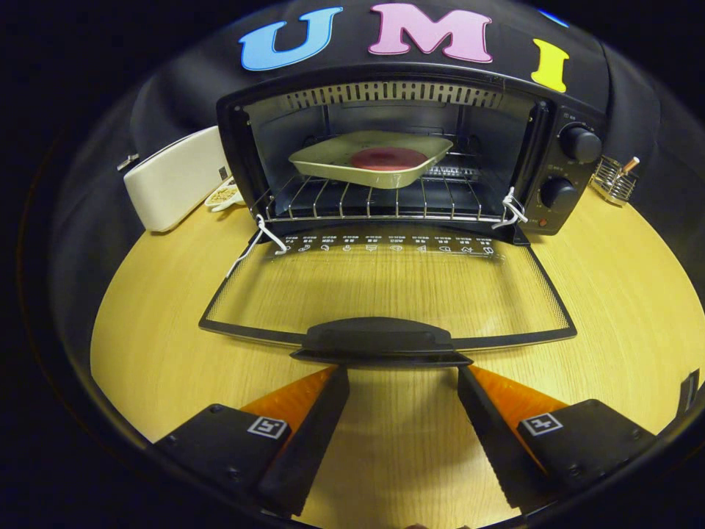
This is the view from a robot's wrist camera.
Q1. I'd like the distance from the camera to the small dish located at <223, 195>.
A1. Approximately 35.0 cm.

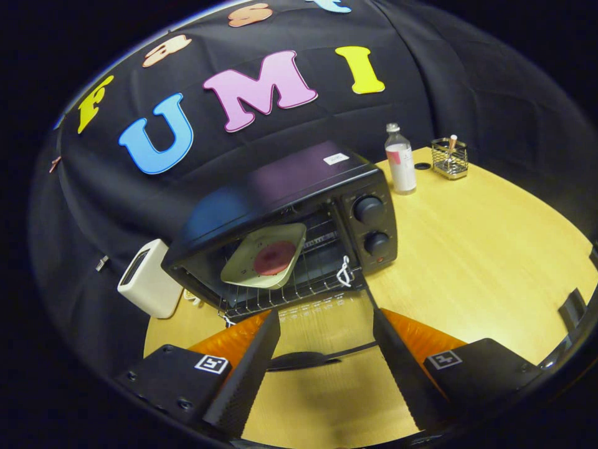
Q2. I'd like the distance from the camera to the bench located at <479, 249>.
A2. Approximately 24.1 cm.

